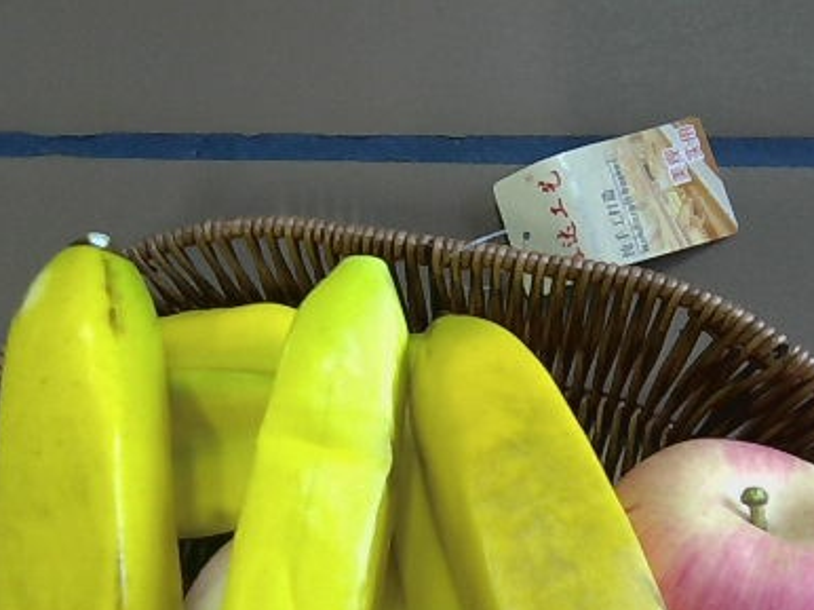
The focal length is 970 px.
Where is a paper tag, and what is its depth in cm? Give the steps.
Position in the image: (629, 199)
Edges: (509, 232), (718, 173)
Apparent size = √((718 - 509)² + (232 - 173)²) = 217 px
Actual size ≈ 7.1 cm
Depth = focal length · actual size / apparent size = 970 · 7.1 / 217 = 31.7 cm
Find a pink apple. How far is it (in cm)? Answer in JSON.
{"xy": [787, 594], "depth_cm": 21.9}
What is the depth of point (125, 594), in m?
0.225
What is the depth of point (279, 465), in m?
0.225
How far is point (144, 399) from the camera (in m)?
0.244
